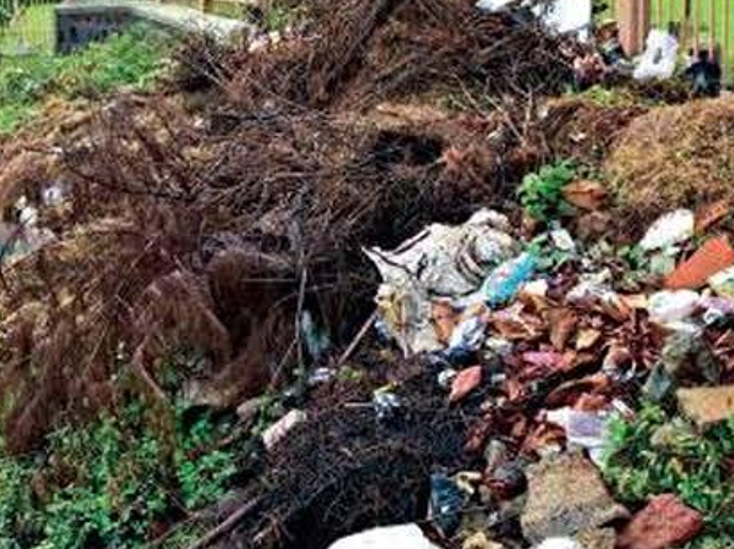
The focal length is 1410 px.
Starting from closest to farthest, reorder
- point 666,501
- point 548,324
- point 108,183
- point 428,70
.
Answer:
point 666,501 → point 548,324 → point 108,183 → point 428,70

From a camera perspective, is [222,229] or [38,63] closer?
[222,229]

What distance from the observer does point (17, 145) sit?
1131 centimetres

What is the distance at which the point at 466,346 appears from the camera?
5.51 metres

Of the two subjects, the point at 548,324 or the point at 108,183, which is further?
the point at 108,183

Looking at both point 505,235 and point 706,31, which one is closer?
point 505,235

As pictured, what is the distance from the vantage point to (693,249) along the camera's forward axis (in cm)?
578

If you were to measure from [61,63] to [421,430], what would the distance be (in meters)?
13.2

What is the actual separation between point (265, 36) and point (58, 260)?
3.46 m

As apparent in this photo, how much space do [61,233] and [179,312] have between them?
123 cm

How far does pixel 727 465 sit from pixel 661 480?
0.68 feet

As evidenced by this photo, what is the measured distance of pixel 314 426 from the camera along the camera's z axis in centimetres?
526

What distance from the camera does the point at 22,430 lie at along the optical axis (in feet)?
20.2

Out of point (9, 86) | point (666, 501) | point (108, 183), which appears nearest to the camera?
point (666, 501)

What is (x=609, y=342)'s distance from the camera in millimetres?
5116

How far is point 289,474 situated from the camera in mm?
4999

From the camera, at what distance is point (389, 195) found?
6.52 meters

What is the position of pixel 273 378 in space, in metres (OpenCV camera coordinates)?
(-0.40, 0.44, 5.94)

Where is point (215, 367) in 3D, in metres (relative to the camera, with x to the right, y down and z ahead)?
(-0.66, 0.40, 6.12)

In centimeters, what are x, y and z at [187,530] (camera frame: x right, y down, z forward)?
(-68, 96, 532)

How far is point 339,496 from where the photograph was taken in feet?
15.7

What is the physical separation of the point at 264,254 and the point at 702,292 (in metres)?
1.85

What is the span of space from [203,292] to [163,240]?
0.39 m
